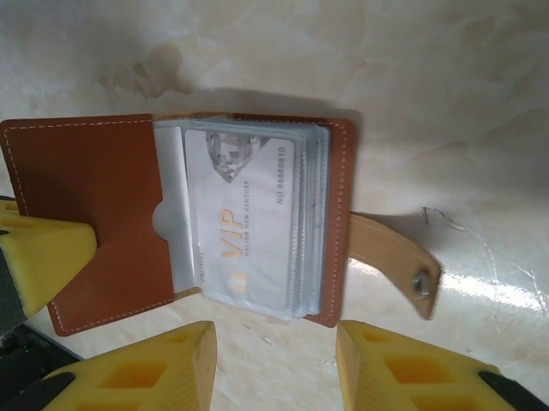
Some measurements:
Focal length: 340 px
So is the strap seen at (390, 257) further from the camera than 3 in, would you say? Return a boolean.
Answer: true
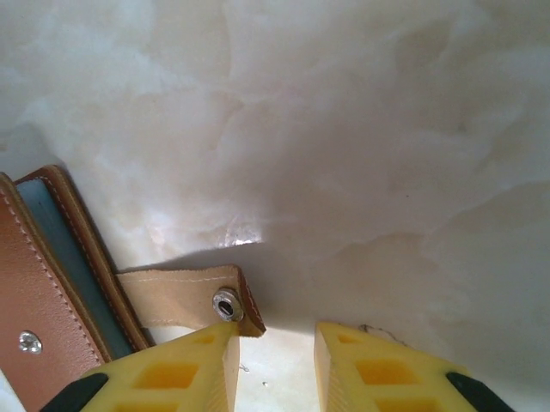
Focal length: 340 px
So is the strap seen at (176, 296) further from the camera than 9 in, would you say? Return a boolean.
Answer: false
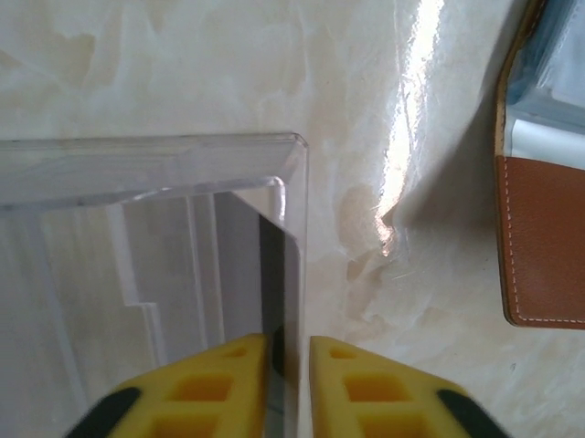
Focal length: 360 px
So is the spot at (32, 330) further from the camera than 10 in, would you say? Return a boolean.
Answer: false
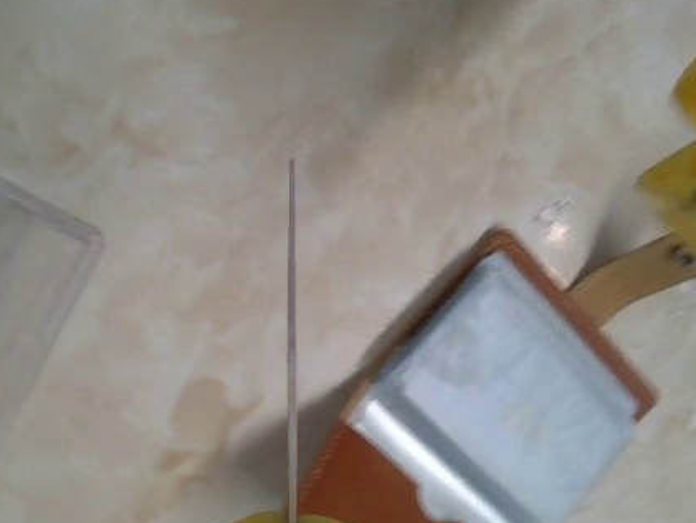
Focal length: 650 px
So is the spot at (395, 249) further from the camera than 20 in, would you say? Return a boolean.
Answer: false
